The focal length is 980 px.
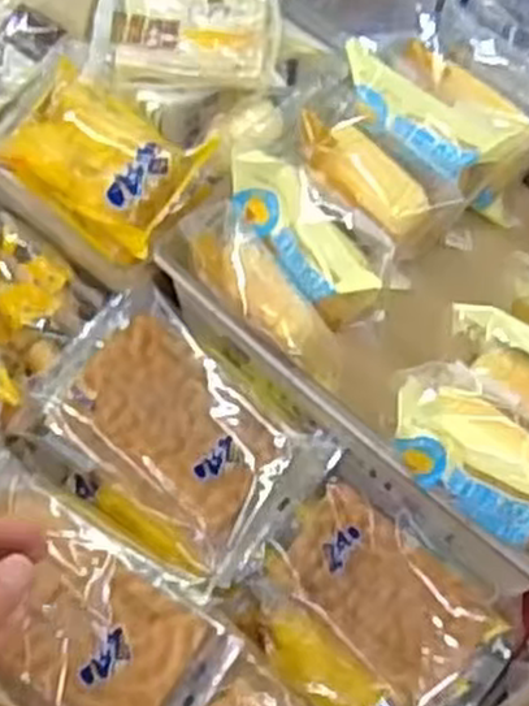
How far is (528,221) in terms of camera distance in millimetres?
676

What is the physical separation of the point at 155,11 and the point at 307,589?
0.391 meters

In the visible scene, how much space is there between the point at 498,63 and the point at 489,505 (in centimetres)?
29.9

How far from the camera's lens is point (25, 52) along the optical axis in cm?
70.5

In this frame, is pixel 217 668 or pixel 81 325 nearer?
pixel 217 668

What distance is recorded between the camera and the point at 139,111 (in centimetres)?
65.8

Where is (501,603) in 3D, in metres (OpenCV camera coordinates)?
(0.142, 0.149, 0.600)

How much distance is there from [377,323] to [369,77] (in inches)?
6.13

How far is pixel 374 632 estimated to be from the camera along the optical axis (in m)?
0.596

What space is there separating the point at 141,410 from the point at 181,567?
95 mm

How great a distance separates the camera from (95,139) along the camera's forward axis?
0.603 meters

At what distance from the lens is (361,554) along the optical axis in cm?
60.5

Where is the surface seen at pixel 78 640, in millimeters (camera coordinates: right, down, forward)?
(-97, 150, 535)

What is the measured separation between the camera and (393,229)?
23.19 inches

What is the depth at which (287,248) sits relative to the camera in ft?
1.861

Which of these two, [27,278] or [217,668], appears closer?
[217,668]

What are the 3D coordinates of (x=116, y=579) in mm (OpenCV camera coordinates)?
(-80, 122, 550)

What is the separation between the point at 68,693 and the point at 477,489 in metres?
0.235

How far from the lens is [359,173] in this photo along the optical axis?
583mm

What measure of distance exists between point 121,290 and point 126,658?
0.735 feet
